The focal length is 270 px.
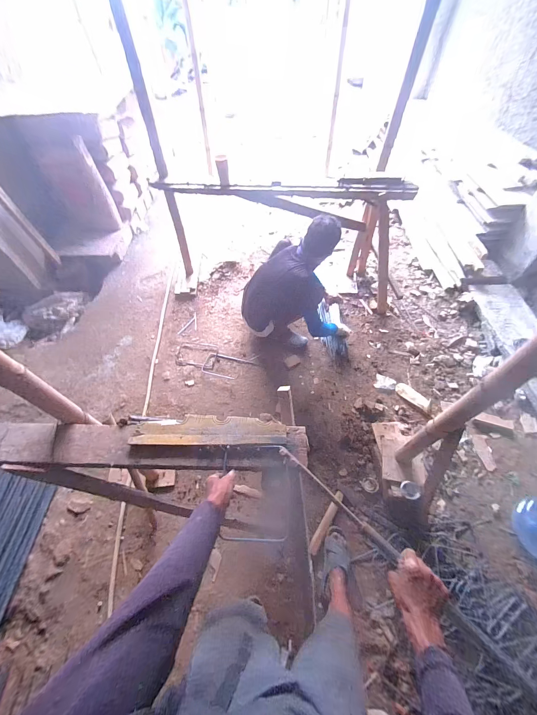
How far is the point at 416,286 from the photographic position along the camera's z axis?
2430mm

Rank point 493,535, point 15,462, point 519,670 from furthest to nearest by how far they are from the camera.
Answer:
point 493,535
point 519,670
point 15,462

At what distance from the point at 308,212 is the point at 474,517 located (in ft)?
6.418

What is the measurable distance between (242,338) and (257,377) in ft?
1.112

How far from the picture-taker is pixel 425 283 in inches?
95.99

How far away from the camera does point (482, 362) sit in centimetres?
190.7

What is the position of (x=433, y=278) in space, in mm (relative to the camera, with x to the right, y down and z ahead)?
(1489, -713, 2480)

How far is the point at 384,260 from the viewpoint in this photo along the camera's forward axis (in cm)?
186.1

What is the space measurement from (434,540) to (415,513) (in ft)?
0.458

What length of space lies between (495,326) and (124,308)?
9.448ft

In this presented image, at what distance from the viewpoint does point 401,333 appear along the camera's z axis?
2.097 meters

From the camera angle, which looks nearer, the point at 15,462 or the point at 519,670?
the point at 15,462

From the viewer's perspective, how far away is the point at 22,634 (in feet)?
4.339

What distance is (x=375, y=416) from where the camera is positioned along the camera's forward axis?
5.436 feet

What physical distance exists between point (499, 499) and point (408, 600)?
1.369 meters

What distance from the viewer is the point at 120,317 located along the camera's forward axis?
7.122ft

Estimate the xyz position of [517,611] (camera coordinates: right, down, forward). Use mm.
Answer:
(1059, 1081, 1162)

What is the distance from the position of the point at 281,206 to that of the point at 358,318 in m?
1.015

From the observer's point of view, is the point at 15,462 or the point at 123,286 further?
the point at 123,286

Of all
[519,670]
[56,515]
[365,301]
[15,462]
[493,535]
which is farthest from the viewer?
[365,301]

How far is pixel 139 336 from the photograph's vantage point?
6.880ft

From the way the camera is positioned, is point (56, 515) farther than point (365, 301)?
No

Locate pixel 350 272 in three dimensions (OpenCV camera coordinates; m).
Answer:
(0.726, -0.754, 2.437)
